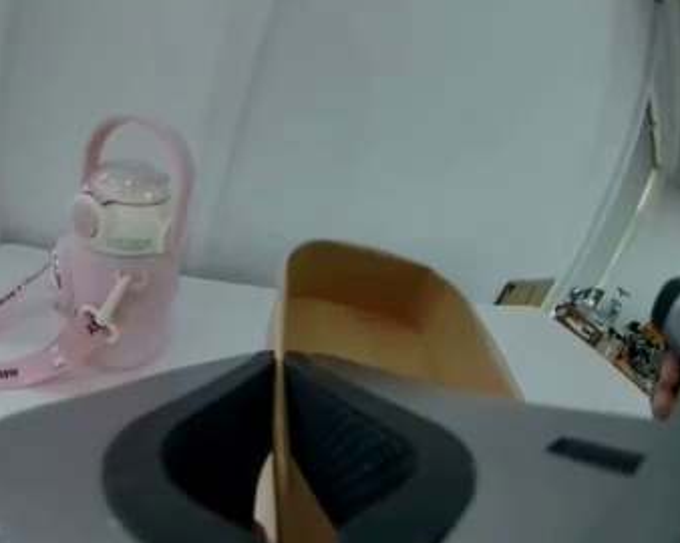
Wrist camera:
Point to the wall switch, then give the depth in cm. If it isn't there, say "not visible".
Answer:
not visible
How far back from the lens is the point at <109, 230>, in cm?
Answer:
15.6
